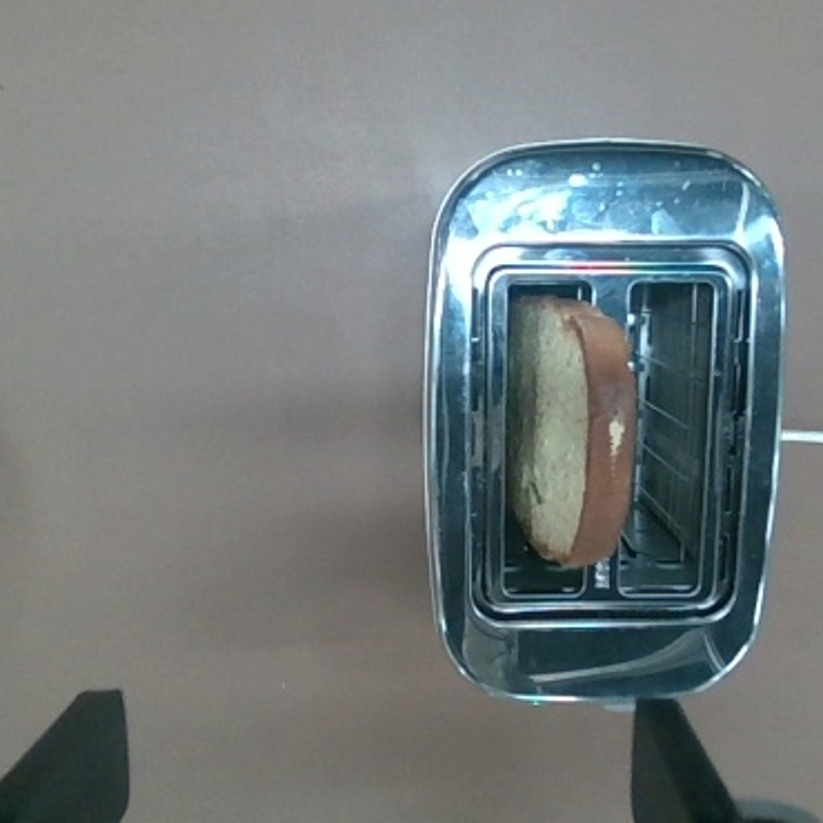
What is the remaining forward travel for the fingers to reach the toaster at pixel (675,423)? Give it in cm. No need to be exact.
25

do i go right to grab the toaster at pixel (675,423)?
Yep.

